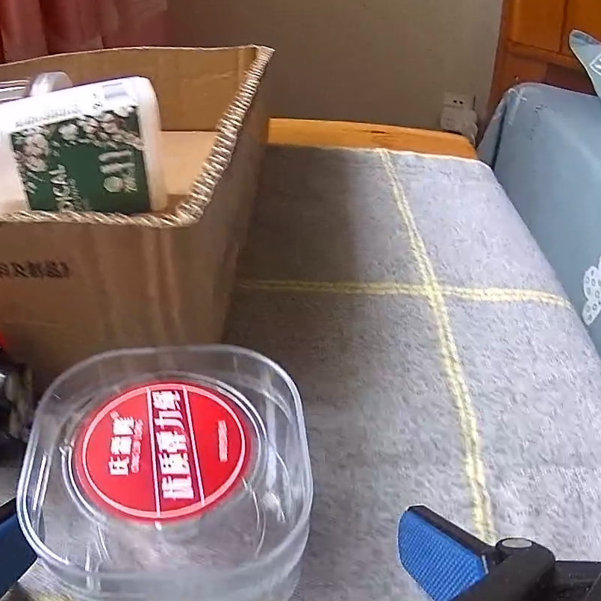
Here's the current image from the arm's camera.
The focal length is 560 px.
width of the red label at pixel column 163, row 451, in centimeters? roughly 3.9 cm
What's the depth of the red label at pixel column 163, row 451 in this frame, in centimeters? Around 12.1 cm.
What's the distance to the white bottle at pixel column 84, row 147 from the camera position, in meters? It's about 0.213 m away.
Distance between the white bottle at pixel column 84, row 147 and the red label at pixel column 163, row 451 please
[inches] Estimated: 6.0 in.
